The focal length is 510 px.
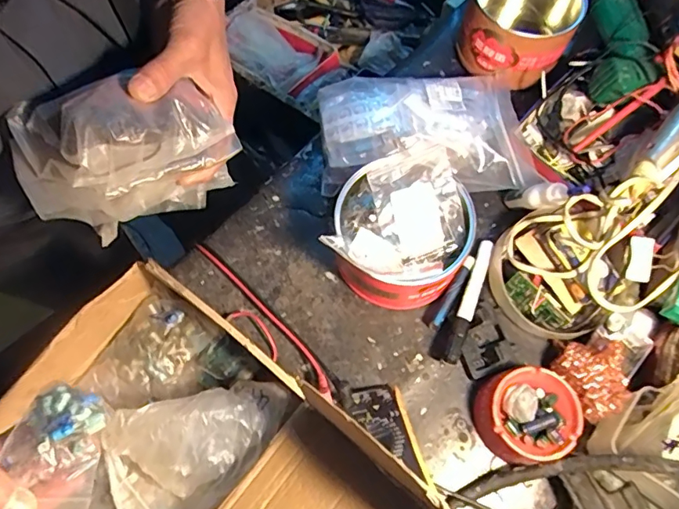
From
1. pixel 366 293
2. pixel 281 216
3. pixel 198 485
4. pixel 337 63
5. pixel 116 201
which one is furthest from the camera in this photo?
pixel 337 63

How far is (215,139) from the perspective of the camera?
1.314 ft

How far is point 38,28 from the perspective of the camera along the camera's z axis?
0.374 meters

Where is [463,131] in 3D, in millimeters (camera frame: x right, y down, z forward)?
(131, -130, 532)

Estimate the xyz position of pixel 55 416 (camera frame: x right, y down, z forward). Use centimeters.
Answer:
(-16.3, 9.4, 29.8)

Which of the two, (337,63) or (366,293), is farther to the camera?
(337,63)

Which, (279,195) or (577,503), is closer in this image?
(577,503)

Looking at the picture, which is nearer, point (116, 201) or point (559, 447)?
point (116, 201)

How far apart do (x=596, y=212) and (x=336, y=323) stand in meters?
0.281

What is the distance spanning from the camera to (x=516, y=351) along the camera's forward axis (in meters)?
0.502

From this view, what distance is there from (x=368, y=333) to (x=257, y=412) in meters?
0.144

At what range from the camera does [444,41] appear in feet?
2.274

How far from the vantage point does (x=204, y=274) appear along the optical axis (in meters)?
0.541

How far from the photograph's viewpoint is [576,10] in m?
0.589

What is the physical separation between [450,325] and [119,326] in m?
0.319

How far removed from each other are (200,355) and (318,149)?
27.2cm

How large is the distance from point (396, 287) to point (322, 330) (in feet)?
0.326

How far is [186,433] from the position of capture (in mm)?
407

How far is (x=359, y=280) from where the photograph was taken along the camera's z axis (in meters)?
0.483

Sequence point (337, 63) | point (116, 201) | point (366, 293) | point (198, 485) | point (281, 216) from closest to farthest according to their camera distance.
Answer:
point (116, 201)
point (198, 485)
point (366, 293)
point (281, 216)
point (337, 63)

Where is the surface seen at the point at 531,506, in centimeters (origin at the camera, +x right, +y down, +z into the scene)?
(17.5, 22.9, 45.8)

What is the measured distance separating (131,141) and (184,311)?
18.2cm

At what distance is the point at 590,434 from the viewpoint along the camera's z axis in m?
0.454
